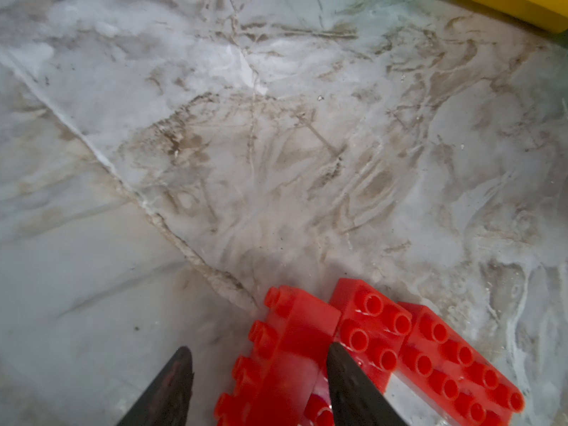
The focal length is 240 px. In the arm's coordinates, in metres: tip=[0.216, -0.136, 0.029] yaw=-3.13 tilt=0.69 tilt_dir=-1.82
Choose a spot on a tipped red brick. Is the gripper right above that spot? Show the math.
Tipped red brick: pixel (288, 342)
Where the gripper would land: (259, 356)
Error right in the picture ≈ 0.009 m
Error up in the picture ≈ 0.006 m
Picture right, in the arm's axes = (cos(yaw), sin(yaw)) = (cos(-3.13), sin(-3.13)) = (-1.000, -0.012)
Picture up, in the arm's axes = (-sin(yaw), cos(yaw)) = (0.012, -1.000)
Move = error right · picture right + error up · picture up = 0.009 · (-1.000, -0.012) + 0.006 · (0.012, -1.000) = (-0.009, -0.006) m
New position = tip + move = (0.216, -0.136) + (-0.009, -0.006) = (0.207, -0.142) m
Length of the move = √((-0.009)² + (-0.006)²) = 0.011 m
Lined up (within 0.02 m)? 0.011 < 0.02, so yes
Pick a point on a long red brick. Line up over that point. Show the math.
Long red brick: pixel (458, 365)
Where the gripper would land: (259, 356)
Error right in the picture ≈ 0.098 m
Error up in the picture ≈ -0.011 m
Picture right, in the arm's axes = (cos(yaw), sin(yaw)) = (cos(-3.13), sin(-3.13)) = (-1.000, -0.012)
Picture up, in the arm's axes = (-sin(yaw), cos(yaw)) = (0.012, -1.000)
Move = error right · picture right + error up · picture up = 0.098 · (-1.000, -0.012) + (-0.011) · (0.012, -1.000) = (-0.098, 0.010) m
New position = tip + move = (0.216, -0.136) + (-0.098, 0.010) = (0.118, -0.126) m
Length of the move = √((-0.098)² + 0.010²) = 0.099 m
Lined up before moving (within 0.02 m)? 0.099 ≥ 0.02, so no
